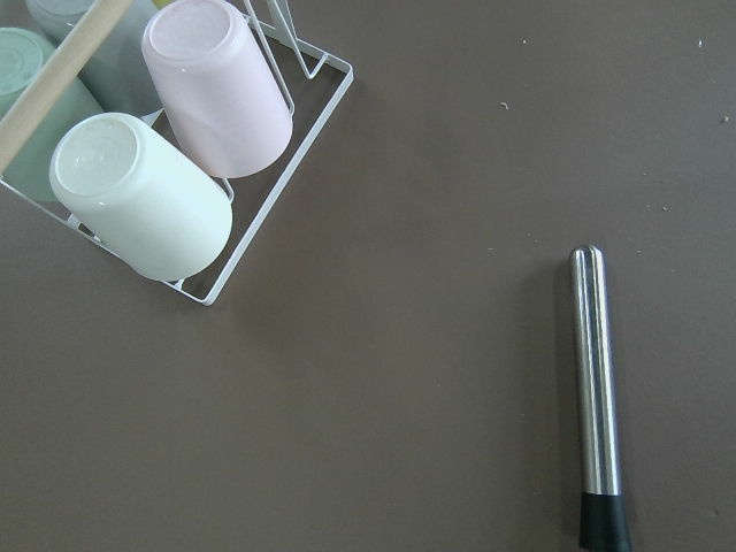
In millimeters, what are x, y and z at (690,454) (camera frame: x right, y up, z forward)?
(225, -123, 372)

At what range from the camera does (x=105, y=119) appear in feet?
0.89

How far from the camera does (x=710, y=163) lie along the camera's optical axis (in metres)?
0.42

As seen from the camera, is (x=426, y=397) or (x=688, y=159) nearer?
(x=426, y=397)

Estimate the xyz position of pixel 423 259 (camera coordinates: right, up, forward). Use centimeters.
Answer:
(4.3, 1.5, 41.4)

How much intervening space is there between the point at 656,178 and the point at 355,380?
0.28 metres

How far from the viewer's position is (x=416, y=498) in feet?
1.22

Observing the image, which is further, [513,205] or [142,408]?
[513,205]

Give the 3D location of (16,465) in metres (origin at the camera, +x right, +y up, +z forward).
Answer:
(-0.257, -0.136, 0.388)

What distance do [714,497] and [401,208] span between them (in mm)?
301

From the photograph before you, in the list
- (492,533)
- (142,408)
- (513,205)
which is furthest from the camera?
(513,205)

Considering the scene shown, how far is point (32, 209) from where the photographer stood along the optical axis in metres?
0.44

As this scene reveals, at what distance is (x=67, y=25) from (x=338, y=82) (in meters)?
0.22

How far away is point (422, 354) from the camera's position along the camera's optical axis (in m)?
0.40

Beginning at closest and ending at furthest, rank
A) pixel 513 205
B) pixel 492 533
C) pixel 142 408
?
pixel 492 533
pixel 142 408
pixel 513 205

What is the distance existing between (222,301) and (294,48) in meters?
0.20

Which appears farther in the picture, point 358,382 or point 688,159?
point 688,159

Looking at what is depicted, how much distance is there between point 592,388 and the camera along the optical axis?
1.207 feet

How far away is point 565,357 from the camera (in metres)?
0.39

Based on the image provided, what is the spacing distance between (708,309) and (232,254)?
360mm

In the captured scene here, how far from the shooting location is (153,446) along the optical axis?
388 mm

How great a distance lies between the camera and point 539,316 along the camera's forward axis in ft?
1.31

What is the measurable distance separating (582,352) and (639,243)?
0.340 ft
